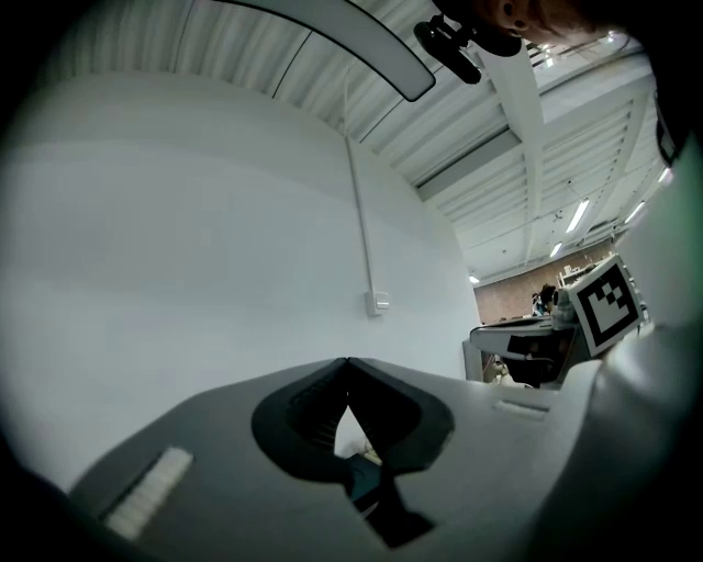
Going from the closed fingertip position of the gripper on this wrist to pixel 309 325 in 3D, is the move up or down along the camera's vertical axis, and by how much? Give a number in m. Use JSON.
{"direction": "down", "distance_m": 0.075}

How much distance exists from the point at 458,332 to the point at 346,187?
4.240 ft

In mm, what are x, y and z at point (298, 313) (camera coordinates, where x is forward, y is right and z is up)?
(436, -141, -92)

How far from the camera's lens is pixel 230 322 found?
0.323 m

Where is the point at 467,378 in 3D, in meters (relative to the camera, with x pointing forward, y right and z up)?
(1.018, 0.914, -0.768)

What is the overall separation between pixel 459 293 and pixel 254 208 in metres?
1.697

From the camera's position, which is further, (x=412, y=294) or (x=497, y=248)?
(x=497, y=248)

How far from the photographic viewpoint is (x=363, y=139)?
3.550 ft

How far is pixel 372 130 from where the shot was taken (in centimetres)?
100.6

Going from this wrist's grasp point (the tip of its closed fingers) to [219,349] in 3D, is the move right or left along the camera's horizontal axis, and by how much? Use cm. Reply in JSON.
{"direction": "left", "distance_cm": 29.3}

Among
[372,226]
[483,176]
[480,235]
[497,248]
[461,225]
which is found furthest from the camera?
[497,248]

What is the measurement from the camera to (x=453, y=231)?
2.134m

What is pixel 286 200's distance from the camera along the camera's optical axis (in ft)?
1.696

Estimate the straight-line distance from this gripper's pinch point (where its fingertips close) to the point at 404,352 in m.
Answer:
0.650

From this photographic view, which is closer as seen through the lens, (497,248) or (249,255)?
(249,255)

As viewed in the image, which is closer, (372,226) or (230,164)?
(230,164)

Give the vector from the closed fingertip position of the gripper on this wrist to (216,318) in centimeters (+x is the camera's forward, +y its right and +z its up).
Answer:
(19.7, -30.4, -3.4)

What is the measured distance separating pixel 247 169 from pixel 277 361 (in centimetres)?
60.8

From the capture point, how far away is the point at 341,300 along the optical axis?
0.540 meters

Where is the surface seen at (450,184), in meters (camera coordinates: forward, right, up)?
(1.359, 0.998, 0.941)

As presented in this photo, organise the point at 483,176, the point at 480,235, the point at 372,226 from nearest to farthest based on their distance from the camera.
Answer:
the point at 372,226, the point at 483,176, the point at 480,235

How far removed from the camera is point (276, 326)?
1.274ft

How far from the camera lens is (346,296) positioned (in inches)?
22.01

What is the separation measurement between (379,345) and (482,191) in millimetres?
2331

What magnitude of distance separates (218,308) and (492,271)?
7.091 meters

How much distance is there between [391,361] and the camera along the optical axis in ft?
1.951

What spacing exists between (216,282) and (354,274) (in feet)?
1.425
